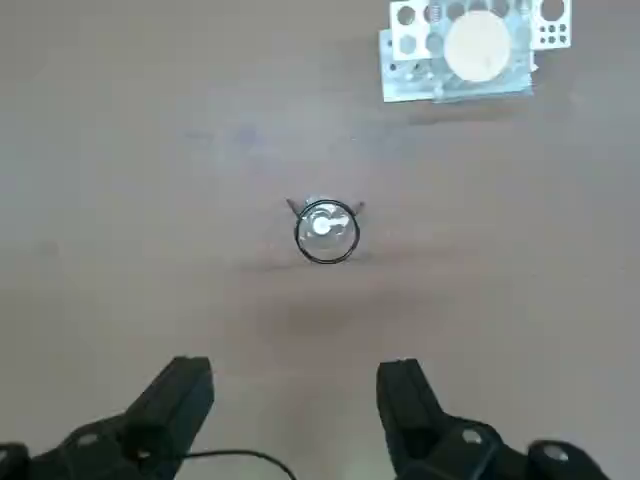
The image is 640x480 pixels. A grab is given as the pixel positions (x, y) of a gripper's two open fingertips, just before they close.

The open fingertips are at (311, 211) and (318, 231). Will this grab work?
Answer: No

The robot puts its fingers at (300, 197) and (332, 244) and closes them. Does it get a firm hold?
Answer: Yes

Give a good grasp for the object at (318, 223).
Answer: [[317, 197], [327, 242]]

